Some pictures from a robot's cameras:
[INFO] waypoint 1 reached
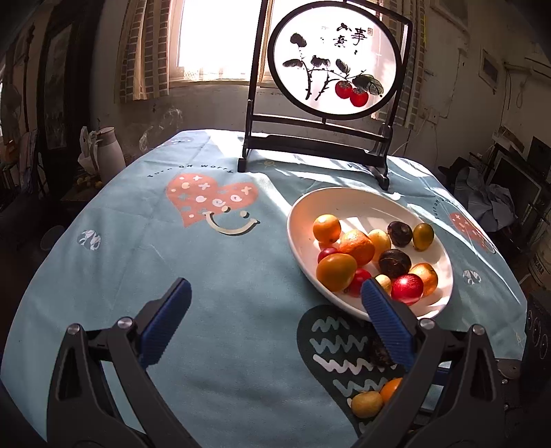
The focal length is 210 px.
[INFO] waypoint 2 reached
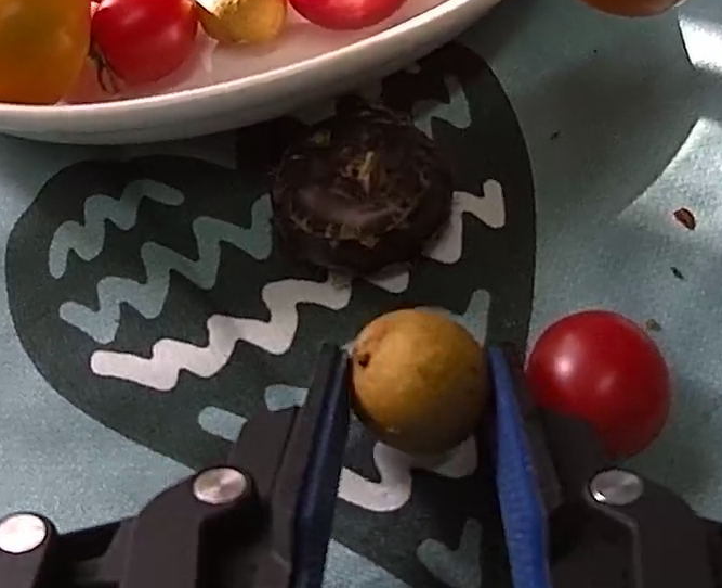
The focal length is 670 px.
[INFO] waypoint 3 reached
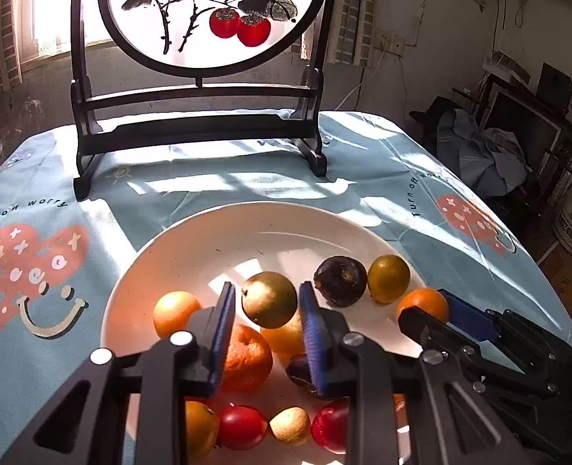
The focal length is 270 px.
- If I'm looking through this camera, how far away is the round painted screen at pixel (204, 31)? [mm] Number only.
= 260
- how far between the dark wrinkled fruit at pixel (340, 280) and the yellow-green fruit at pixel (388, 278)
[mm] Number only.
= 42
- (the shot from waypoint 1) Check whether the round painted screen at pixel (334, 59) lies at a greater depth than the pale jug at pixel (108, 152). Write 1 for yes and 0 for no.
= 0
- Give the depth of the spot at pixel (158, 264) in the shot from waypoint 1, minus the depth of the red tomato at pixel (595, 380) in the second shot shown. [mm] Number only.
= 100
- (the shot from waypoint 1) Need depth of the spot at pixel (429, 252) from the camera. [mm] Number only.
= 276
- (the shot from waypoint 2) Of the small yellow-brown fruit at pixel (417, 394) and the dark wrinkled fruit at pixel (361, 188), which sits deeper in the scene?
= dark wrinkled fruit
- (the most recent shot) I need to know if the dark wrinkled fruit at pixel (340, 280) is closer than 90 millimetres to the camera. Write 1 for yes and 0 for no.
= 0
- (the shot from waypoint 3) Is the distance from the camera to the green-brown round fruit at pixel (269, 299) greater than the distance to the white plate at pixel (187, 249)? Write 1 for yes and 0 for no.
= 0
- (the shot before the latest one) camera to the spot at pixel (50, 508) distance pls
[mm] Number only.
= 132
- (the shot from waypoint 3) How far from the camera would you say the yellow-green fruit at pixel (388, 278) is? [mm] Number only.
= 210
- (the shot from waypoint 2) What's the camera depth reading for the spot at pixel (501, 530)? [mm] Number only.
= 124
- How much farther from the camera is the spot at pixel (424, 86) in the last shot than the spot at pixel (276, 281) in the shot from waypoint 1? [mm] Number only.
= 836
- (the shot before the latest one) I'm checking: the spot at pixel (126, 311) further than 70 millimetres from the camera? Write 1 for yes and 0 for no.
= 1
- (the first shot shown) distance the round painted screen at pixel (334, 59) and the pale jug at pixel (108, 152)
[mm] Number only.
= 885
